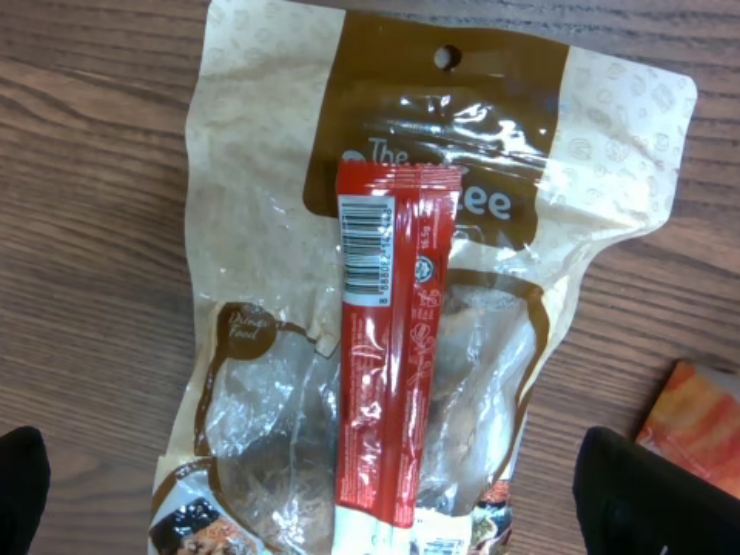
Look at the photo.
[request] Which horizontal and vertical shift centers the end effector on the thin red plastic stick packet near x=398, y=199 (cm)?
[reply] right 2.7 / up 3.1
